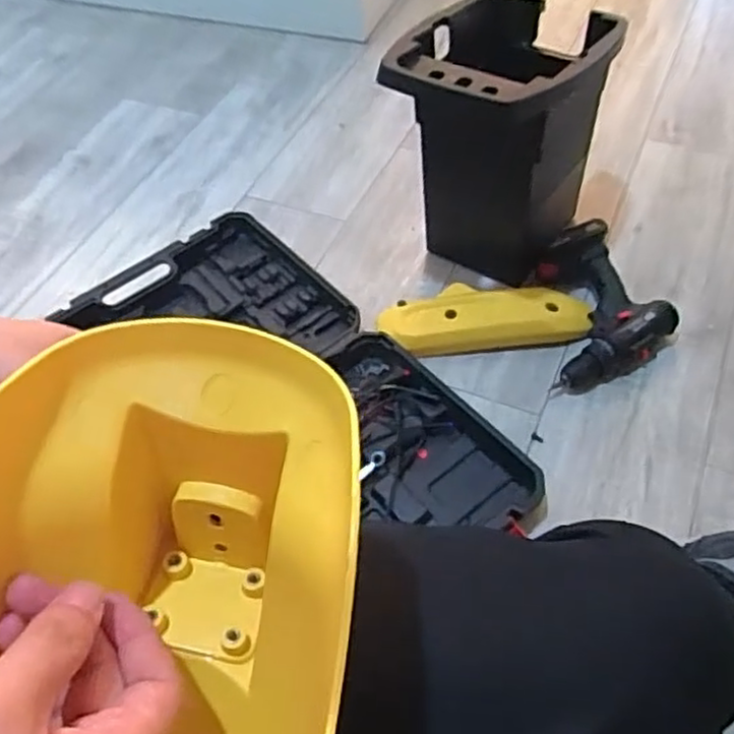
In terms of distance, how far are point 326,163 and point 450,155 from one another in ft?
1.310

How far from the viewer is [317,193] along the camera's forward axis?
121.9cm

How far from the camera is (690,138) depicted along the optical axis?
1246 mm

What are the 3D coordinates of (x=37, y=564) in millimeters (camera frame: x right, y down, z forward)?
(-121, 73, 260)

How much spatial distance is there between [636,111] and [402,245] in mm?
546

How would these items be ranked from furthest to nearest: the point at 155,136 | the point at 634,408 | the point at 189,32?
the point at 189,32
the point at 155,136
the point at 634,408

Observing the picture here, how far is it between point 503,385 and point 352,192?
0.459 metres

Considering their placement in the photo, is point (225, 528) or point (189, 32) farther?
point (189, 32)

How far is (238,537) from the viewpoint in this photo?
0.298 metres

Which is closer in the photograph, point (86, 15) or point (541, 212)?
point (541, 212)

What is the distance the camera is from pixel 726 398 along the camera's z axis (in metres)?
0.922

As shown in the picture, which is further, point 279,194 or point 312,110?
point 312,110

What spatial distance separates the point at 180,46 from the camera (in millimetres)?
1561

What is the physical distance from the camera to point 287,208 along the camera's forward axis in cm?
120.3

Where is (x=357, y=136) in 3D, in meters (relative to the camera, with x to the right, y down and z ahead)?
(-0.017, -0.412, 1.270)

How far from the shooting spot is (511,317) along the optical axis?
970 mm

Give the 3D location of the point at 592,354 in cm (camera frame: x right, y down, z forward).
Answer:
(29.2, -1.7, 92.2)

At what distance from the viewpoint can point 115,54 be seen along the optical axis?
5.015 feet

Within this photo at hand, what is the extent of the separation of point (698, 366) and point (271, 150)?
80.1 cm

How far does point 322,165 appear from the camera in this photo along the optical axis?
124.9 centimetres

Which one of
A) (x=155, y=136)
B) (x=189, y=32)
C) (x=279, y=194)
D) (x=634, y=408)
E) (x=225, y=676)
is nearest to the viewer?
(x=225, y=676)

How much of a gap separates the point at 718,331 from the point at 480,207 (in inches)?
14.71

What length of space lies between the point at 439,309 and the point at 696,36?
944 millimetres
